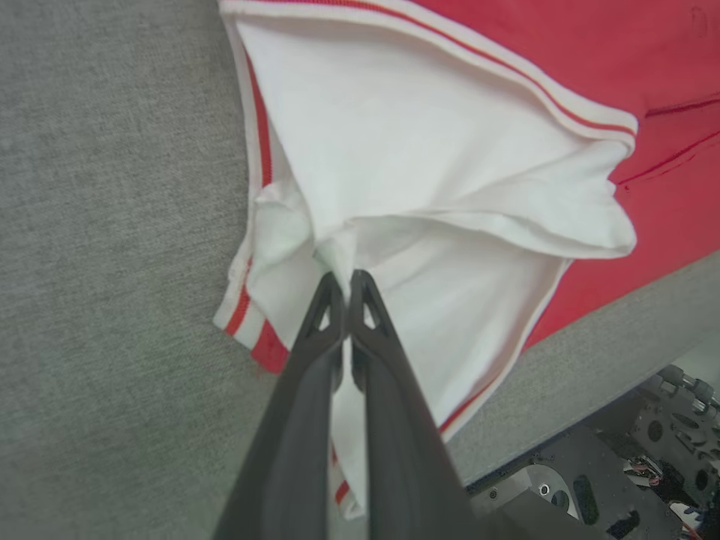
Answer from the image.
<question>How far off is the surface at [520, 169] from whoever took this picture? Round it. Don't use digits.</question>
<answer>Fourteen centimetres.</answer>
<question>Which is nearer in depth, the surface at [557, 281] or the surface at [209, 451]?</question>
<answer>The surface at [209, 451].</answer>
<question>depth check: the surface at [12, 290] beyond the surface at [562, 340]?</question>
<answer>No.</answer>
<question>Okay, how far behind the surface at [59, 340] does the surface at [463, 433] sit? Round it. Don't use digits.</question>
<answer>Five centimetres.</answer>
